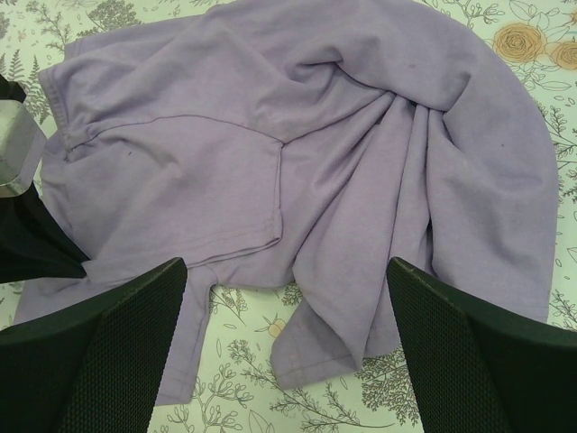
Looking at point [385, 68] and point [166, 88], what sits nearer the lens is point [385, 68].
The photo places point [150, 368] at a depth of 11.1 cm.
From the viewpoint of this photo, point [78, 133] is 36.5 cm away.
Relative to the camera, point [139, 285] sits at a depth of 10.9 cm.
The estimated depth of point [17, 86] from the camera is 16.7 cm.
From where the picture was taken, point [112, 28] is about 39.5 cm away.
